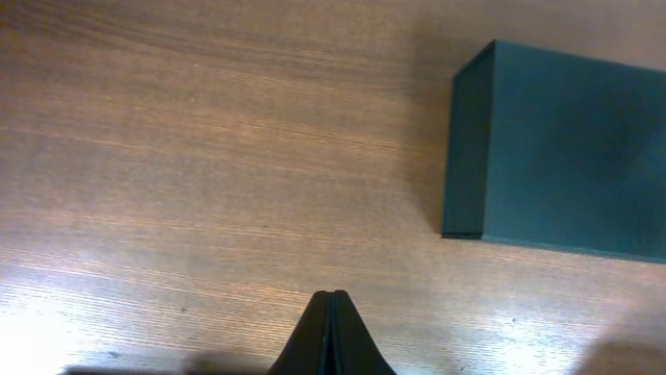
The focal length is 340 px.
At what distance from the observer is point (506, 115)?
29.5cm

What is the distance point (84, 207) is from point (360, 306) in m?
0.285

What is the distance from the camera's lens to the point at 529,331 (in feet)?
1.200

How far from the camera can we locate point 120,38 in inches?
13.41

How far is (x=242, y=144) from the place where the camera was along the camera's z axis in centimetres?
34.5

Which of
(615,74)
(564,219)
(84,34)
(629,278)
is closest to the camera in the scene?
(564,219)

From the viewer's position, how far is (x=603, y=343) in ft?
1.233

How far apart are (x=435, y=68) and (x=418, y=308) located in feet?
0.870

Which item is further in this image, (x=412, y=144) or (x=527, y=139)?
(x=412, y=144)

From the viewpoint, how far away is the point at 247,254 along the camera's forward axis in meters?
0.335

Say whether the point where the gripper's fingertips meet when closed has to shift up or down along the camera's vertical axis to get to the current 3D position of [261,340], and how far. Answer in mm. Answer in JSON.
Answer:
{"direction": "down", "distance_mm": 114}

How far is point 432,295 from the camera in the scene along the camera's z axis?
35.5 cm

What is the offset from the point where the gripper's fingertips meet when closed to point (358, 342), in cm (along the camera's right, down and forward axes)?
(0.6, -0.4, -3.1)

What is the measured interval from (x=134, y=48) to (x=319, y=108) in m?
0.198

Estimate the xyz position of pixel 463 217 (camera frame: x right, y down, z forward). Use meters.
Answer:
(0.122, 0.027, 0.318)

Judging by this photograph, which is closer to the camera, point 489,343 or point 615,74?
point 615,74

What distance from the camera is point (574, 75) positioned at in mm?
308

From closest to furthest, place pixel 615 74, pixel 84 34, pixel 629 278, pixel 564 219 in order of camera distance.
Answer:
1. pixel 564 219
2. pixel 615 74
3. pixel 84 34
4. pixel 629 278

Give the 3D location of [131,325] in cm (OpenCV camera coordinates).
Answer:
(-19.1, 12.9, 31.5)

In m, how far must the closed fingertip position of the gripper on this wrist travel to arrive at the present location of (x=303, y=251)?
0.251

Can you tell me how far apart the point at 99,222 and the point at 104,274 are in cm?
5.0

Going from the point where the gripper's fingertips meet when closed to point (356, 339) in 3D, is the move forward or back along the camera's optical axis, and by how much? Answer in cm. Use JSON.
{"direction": "back", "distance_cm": 3.0}

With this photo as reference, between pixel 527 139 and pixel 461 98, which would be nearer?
pixel 527 139

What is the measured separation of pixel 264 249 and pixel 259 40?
0.220 meters

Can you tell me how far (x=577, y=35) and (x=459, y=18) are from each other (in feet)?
0.507

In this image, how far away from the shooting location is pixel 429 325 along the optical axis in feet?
1.154

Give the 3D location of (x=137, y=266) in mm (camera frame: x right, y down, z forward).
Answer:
(-188, 74, 321)
